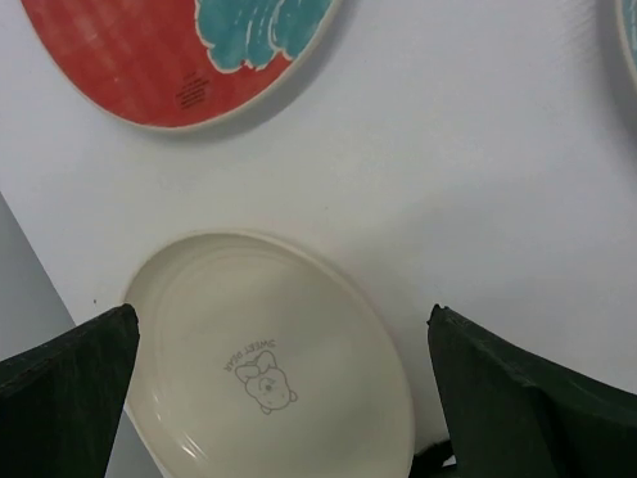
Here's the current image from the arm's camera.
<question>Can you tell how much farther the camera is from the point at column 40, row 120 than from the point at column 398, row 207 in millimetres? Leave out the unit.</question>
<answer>87</answer>
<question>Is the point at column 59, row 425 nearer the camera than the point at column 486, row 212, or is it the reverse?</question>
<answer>point at column 59, row 425</answer>
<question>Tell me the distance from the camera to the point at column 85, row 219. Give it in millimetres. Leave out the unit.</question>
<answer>338</answer>
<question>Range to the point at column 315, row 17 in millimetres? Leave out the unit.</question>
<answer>219</answer>
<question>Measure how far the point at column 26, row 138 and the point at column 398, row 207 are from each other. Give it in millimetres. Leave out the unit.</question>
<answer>265</answer>
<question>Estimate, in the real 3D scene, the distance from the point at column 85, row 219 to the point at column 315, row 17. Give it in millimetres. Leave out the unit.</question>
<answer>213</answer>
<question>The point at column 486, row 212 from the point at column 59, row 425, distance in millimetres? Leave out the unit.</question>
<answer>190</answer>
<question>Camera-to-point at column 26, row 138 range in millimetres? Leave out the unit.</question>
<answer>342</answer>
